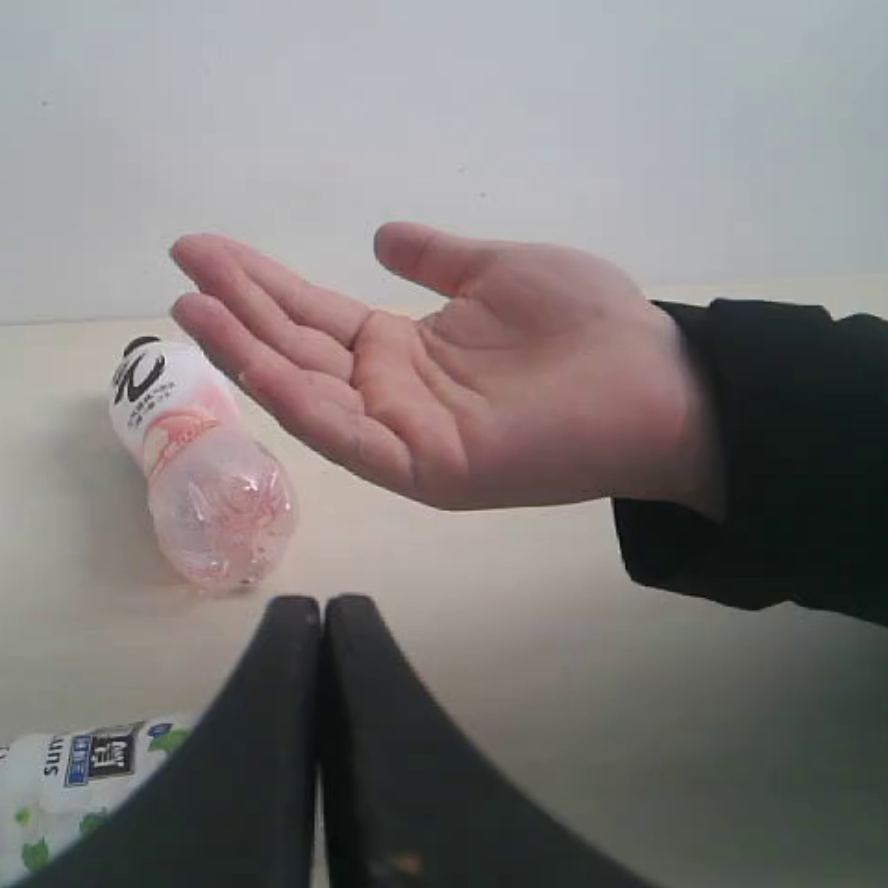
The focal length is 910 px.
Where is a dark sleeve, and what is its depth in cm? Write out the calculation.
Position in the image: (783, 454)
Opposite edges: (755, 609), (801, 305)
Span in pixels = √((801 − 755)² + (609 − 305)²) = 307 px
Actual span ≈ 8.4 cm
Distance from the camera = focal length × actual span / span in pixels = 910 × 8.4 / 307 = 24.9 cm
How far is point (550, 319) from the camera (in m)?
0.247
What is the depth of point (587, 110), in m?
0.624
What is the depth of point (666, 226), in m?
0.668
